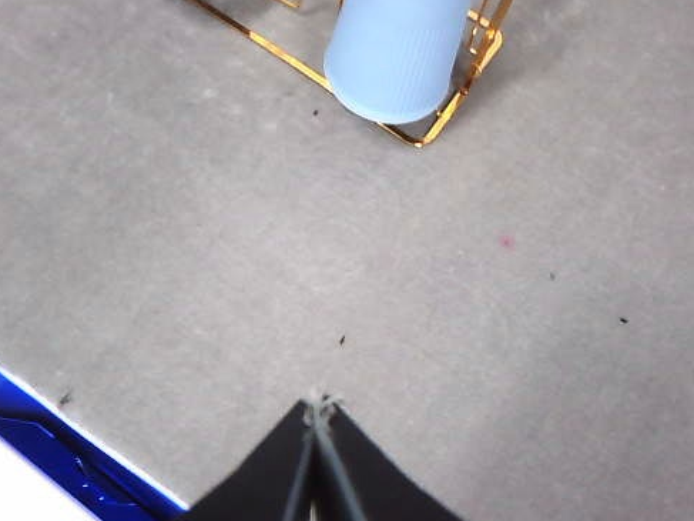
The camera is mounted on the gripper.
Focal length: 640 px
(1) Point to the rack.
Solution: (x=425, y=133)
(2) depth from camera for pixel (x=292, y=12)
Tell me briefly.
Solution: 18.9 inches or so.
